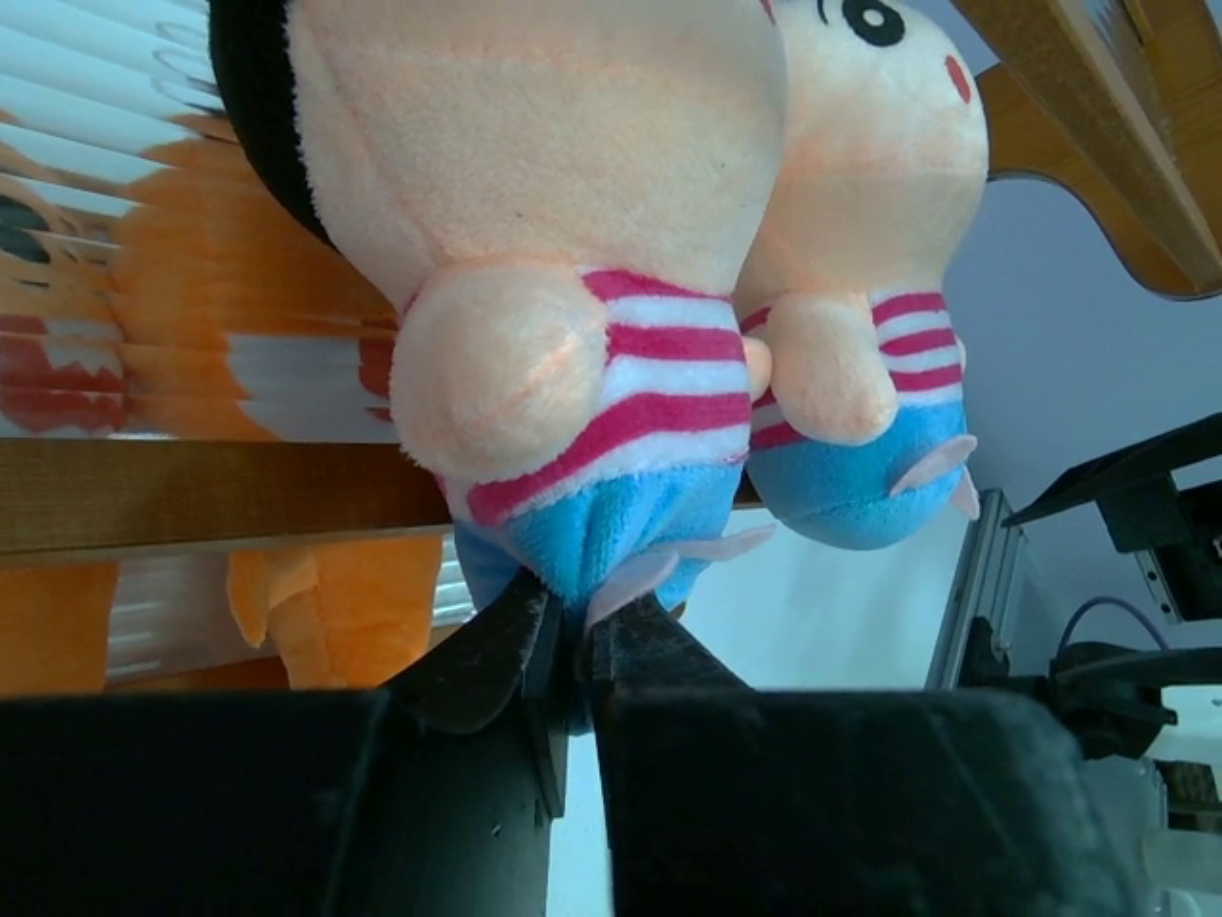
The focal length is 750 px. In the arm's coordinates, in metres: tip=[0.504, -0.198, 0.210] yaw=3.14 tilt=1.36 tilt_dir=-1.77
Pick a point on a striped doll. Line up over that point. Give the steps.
Striped doll: at (863, 444)
Spot straight below the gripper: (587, 550)
Error right in the image ≈ 0.072 m
Error up in the image ≈ 0.036 m
Image right, in the arm's axes = (cos(yaw), sin(yaw)) = (cos(3.14), sin(3.14)) = (-1.000, 0.002)
Image up, in the arm's axes = (-sin(yaw), cos(yaw)) = (-0.002, -1.000)
Move = error right * image right + error up * image up = 0.072 * (-1.000, 0.002) + 0.036 * (-0.002, -1.000) = (-0.072, -0.036) m
Goal = tip + move = (0.504, -0.198) + (-0.072, -0.036) = (0.432, -0.234) m
Distance to move = sqrt((-0.072)^2 + (-0.036)^2) = 0.080 m
Lined up before the move (within 0.02 m)? 0.080 >= 0.02, so no
